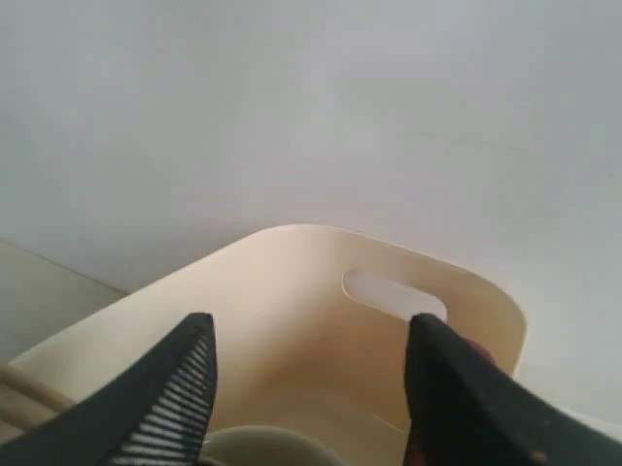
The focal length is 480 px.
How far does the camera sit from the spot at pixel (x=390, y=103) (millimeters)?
290 millimeters.
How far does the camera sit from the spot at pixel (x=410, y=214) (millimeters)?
309 millimeters.
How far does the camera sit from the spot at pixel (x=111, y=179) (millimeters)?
445 millimeters.
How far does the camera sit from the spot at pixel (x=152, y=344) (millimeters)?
259 millimeters.
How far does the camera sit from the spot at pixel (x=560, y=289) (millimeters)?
279 millimeters.
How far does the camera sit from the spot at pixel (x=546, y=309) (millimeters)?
286 millimeters.
